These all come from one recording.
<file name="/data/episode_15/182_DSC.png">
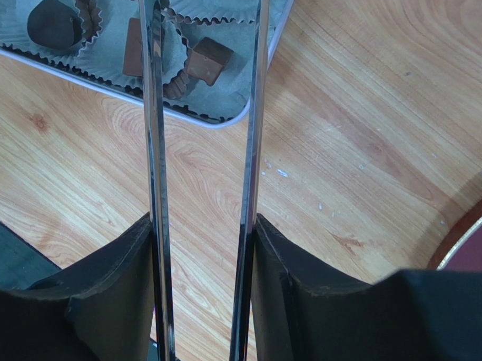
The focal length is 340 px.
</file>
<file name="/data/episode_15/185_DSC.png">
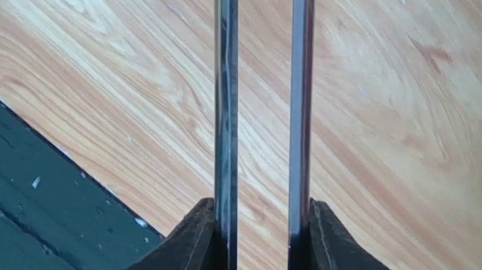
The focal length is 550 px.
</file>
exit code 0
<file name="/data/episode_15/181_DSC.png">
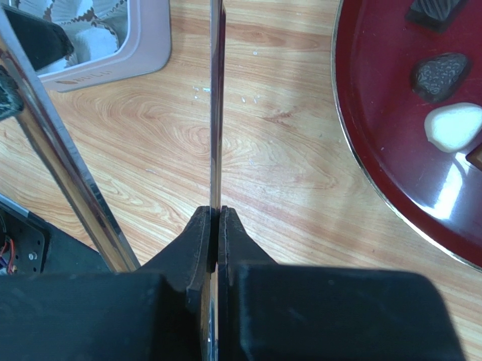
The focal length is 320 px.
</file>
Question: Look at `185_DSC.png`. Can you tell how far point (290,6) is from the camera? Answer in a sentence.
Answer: The picture puts point (290,6) at a depth of 0.302 metres.

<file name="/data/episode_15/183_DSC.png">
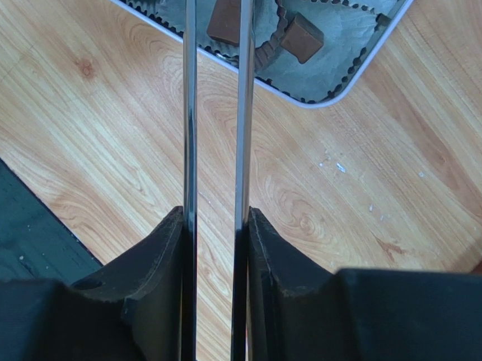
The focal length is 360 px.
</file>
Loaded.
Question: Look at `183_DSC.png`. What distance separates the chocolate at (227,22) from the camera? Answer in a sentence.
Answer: Relative to the camera, the chocolate at (227,22) sits at a depth of 0.211 metres.

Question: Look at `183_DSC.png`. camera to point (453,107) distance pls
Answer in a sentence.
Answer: From the look of it, point (453,107) is 0.240 metres from the camera.

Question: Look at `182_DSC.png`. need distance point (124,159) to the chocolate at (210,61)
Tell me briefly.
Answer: Straight-line distance, point (124,159) to the chocolate at (210,61): 0.117 metres.

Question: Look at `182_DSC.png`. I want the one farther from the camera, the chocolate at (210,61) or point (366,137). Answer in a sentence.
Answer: Of the chocolate at (210,61) and point (366,137), the more remote from the camera is point (366,137).

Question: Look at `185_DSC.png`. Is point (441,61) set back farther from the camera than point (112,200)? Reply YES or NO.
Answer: NO

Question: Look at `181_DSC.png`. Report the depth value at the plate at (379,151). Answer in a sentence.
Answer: Seen from the camera, the plate at (379,151) lies at a depth of 0.245 metres.

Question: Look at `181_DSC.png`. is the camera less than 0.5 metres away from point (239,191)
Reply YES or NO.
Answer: YES

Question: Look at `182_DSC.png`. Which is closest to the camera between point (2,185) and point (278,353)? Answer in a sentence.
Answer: Looking at point (2,185) and point (278,353), the camera sits closer to point (278,353).

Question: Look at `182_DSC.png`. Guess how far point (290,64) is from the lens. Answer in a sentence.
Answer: Point (290,64) has a depth from the camera of 0.228 metres.

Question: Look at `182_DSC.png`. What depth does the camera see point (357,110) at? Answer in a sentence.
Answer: Along the camera's viewing axis, point (357,110) is 0.234 metres out.

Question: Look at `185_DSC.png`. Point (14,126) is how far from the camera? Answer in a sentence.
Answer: Point (14,126) has a depth from the camera of 0.347 metres.

